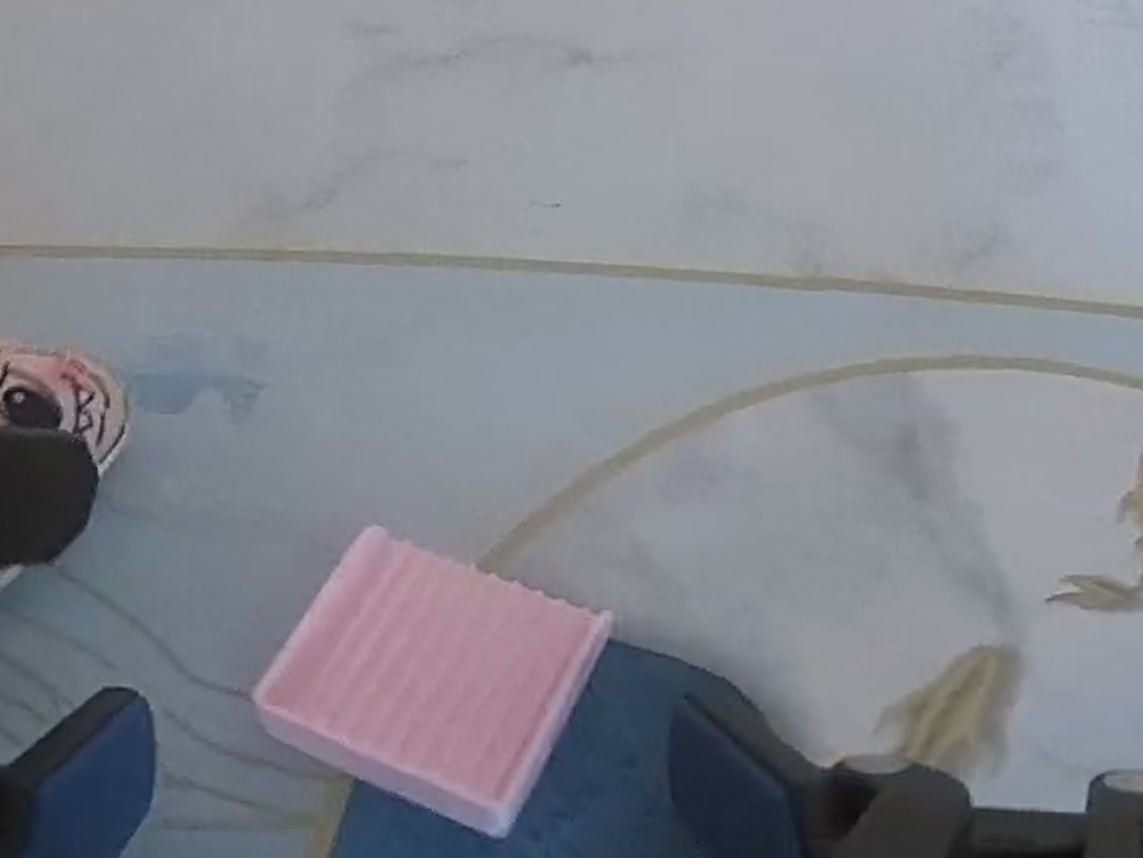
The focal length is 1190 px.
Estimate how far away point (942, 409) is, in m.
0.218
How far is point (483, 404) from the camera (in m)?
0.226
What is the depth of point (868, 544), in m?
0.198
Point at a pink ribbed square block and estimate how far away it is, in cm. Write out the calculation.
Location: (437, 680)
Opposite edges: (304, 615), (559, 730)
Size in pixels = √((559 - 304)² + (730 - 615)²) = 280 px
Real size ≈ 4.3 cm
Depth = focal length · real size / size in pixels = 1190 · 4.3 / 280 = 18.3 cm
